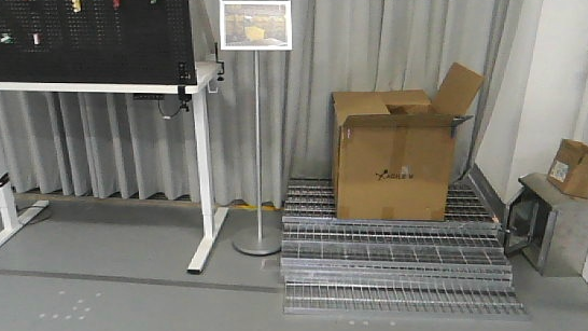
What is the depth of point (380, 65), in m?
2.802
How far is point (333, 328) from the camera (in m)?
2.092
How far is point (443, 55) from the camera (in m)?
2.666
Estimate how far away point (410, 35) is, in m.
2.745
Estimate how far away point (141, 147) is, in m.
3.024
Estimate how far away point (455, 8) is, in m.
2.572
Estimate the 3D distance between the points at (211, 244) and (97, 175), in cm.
97.9
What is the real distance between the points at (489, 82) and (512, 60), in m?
0.239
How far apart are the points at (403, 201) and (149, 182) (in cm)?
150.1
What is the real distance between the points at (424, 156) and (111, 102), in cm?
172.5
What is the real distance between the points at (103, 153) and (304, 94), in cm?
119.8
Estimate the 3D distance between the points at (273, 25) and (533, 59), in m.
1.301
